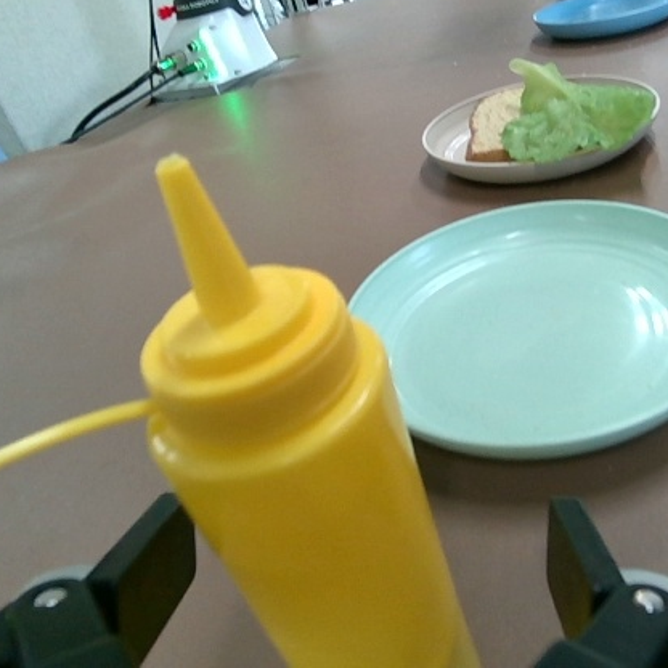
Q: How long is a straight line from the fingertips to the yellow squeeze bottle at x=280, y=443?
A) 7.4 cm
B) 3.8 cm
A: A)
